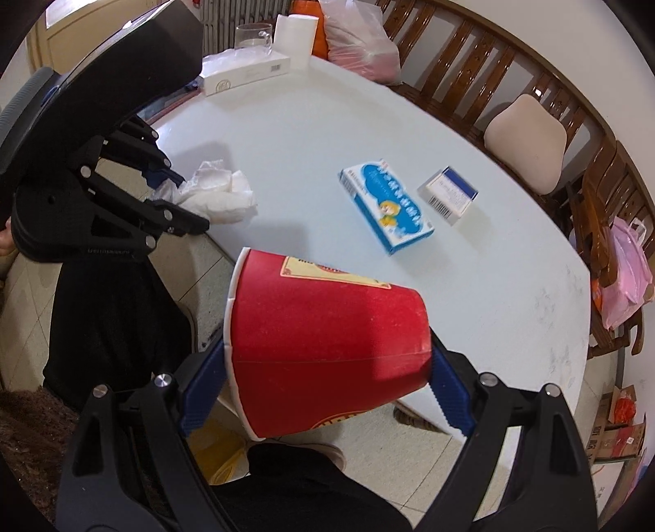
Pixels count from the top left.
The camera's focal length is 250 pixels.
[request] How far from the camera would you say the point at (358, 63) is, in centimetres? Roughly is fine. Just the number.
[reply] 73
[request] Of the point at (221, 127) and the point at (380, 340), which one is farther from the camera?
[reply] point at (221, 127)
[request] How far does the red paper cup at pixel (324, 352) lie from the point of view of this shot, in centimetres? Roughly is fine. Just the number.
[reply] 9
[request] If I'm looking through this camera, how far away is the point at (328, 153), in centimetres? Roughly is fine. Just the number.
[reply] 31
[request] Which is farther away in this picture, the point at (271, 231) or the point at (482, 129)?
[reply] point at (482, 129)
[request] distance camera the point at (344, 159)
In centimetres, please. Roughly is fine. Just the number.
[reply] 31
[request] How far from the point at (344, 159) is the red paper cup at pixel (324, 352), in centimetres? Roughly is fine. Just the number.
[reply] 27
